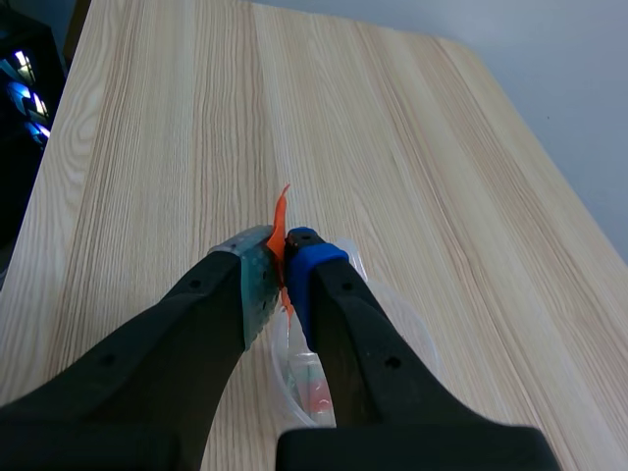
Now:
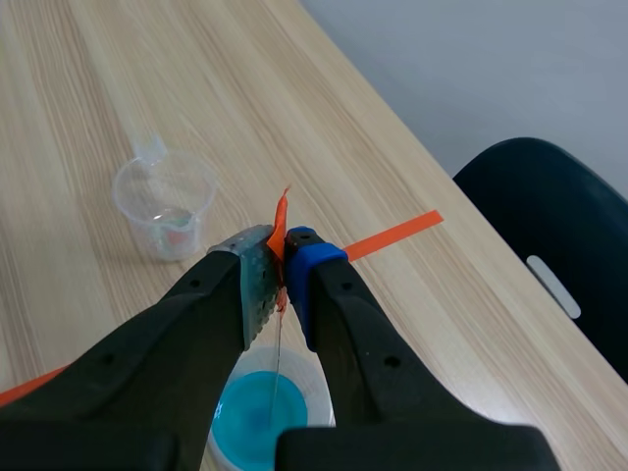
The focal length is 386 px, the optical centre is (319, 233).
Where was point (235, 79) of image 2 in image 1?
[426, 167]
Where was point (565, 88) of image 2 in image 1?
out of view
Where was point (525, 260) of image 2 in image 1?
out of view
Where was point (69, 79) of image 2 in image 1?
[233, 116]
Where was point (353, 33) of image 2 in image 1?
[545, 141]
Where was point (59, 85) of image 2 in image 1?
[220, 120]
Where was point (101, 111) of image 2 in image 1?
[259, 165]
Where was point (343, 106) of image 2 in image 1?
[561, 241]
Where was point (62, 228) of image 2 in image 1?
hidden
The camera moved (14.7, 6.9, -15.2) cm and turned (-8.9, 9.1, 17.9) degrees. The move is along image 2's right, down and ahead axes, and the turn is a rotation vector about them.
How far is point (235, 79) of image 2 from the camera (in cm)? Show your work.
Match in image 1: (426, 167)
Lens distortion: small
With the camera's turn undone = (426, 167) rotated by (8.9, -9.1, -17.9) degrees = (331, 85)
Parallax in x = 331 - 235 = 96 px
Pixels from centre = 331 - 319 = 12 px
Depth = (focal length × move right - pixels from centre × move ahead) / parallax = (386 × 14.7 - 12 × (-15.2)) / 96 = (5674.2 - (-182.4)) / 96 = 5856.6 / 96 = 61.0 cm
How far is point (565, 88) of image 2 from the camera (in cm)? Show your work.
Match in image 1: out of view, so can't triangulate
Depth by eye ≈ 84.2 cm
